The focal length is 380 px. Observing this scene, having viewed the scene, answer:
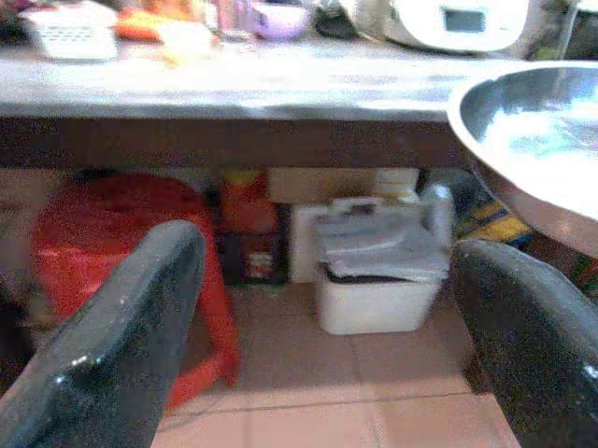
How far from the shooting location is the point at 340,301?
3.165ft

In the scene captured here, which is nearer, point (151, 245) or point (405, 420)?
point (151, 245)

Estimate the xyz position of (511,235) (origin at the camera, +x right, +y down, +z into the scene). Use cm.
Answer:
(51.9, 2.7, 95.4)

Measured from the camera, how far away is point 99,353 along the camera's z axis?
57mm

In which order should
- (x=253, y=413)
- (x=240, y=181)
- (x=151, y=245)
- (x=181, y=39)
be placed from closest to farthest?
(x=151, y=245) < (x=181, y=39) < (x=253, y=413) < (x=240, y=181)

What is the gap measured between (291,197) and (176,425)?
61.6 cm

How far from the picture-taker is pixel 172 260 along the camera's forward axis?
0.077 m

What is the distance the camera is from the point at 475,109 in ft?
0.658

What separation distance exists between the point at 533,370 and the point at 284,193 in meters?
0.986

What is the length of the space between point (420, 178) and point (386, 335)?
494 mm

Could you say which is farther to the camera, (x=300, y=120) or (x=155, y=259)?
(x=300, y=120)

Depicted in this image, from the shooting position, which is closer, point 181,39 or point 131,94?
point 131,94

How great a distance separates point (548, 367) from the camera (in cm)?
6.5

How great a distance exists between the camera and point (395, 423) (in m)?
0.868

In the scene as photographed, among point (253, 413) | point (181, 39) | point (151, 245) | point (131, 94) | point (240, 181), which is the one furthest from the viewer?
point (240, 181)

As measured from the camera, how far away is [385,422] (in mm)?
869

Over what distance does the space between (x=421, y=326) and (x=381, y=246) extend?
307mm

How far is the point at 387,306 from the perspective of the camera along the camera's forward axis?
99.6 cm

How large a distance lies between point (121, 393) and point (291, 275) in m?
1.151

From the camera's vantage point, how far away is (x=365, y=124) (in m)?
0.465

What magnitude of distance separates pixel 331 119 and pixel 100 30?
0.370 m

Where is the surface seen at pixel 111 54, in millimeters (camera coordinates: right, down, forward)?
(-290, -256, 565)

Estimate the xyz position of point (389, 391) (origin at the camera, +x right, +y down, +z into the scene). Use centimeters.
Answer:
(20.5, 40.6, 92.6)
